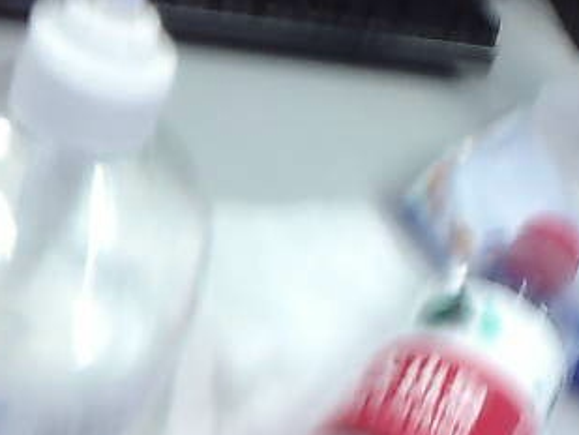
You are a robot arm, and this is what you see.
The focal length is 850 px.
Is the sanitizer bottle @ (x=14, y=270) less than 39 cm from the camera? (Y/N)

Y

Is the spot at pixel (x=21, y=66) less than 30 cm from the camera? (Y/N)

Y

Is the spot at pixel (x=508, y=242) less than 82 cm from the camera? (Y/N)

Y

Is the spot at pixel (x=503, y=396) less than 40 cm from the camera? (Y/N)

Y

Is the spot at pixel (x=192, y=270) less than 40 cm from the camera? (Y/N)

Y

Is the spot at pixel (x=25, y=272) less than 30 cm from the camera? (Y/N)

Y

